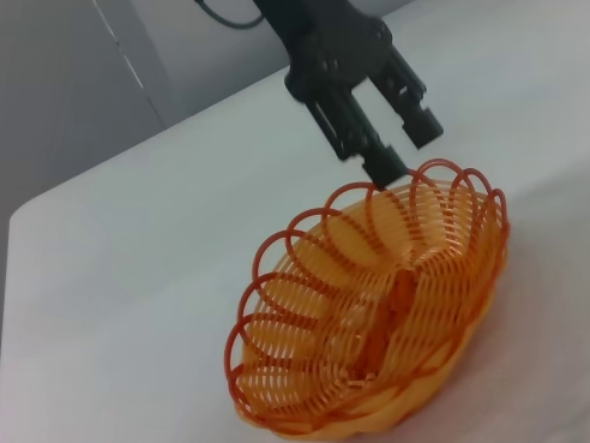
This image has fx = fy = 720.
The distance from the camera to the spot at pixel column 318, row 318 is 0.419 m.
From where the picture was taken, the spot at pixel column 131, row 310 is about 0.527 m away.
The spot at pixel column 106, row 257 and the spot at pixel column 503, row 427 differ in depth, and the closer of them is the spot at pixel column 503, row 427.
Of the spot at pixel column 541, row 288 and the spot at pixel column 167, row 169, the more remote from the camera is the spot at pixel column 167, row 169.
Relative to the camera, the spot at pixel column 378, row 9 sits at a depth of 0.858 m.
The vector from the spot at pixel column 378, row 9 to the spot at pixel column 106, row 257 has a length of 0.452 m.
The distance of the spot at pixel column 503, row 427 from the spot at pixel column 131, row 310 is about 0.296 m.
Measured point to point, the spot at pixel column 541, row 288 and the spot at pixel column 167, row 169 are 0.439 m apart.
